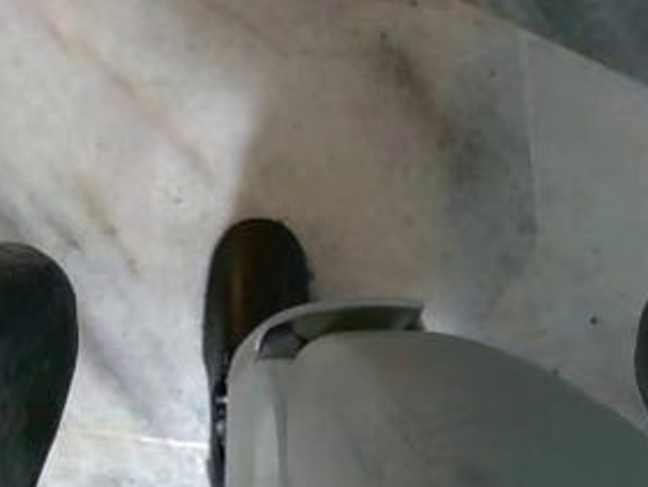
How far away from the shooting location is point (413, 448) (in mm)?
169

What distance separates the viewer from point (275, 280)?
60.1 cm

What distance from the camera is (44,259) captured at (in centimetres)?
9.9

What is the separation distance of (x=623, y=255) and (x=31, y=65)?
0.424 m

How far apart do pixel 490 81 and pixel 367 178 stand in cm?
10.8

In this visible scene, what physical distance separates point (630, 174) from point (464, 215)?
12.1 cm

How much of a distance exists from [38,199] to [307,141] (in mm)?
184

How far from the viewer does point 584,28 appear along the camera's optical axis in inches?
25.72

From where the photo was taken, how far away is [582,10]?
25.70 inches

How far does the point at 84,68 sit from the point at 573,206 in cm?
34.6

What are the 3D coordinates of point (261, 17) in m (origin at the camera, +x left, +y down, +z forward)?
(0.042, -0.153, 0.633)

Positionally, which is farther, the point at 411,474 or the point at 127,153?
the point at 127,153

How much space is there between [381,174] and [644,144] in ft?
0.610

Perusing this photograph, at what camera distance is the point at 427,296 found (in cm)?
64.7

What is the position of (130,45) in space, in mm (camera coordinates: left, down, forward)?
(129, -133, 624)

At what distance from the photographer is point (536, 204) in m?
0.653

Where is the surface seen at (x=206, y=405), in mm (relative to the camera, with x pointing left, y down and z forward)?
(78, 107, 630)

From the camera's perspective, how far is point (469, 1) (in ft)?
2.117

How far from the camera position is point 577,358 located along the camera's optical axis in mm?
658
